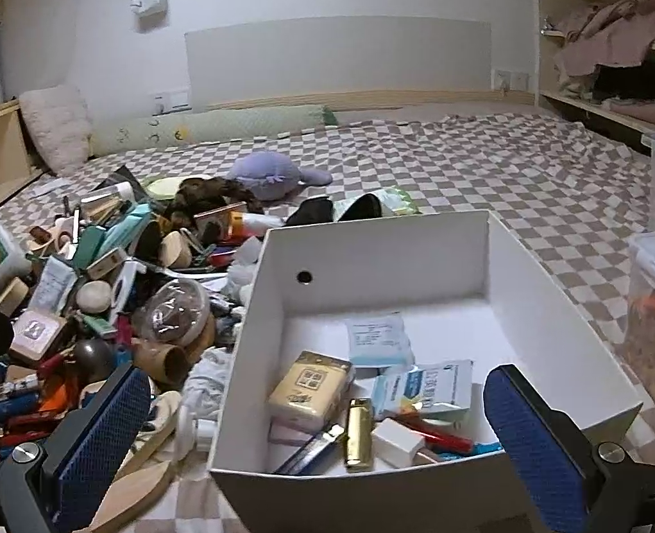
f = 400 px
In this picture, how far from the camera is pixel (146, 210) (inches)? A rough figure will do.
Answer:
19 in
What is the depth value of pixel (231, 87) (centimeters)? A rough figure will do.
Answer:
131 cm
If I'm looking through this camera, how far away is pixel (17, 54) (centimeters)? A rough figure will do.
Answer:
109 cm
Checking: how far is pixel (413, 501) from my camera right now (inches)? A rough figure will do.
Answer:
8 in
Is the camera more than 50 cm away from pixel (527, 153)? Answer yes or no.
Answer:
yes
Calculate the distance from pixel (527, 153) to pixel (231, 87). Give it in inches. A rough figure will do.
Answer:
40 in
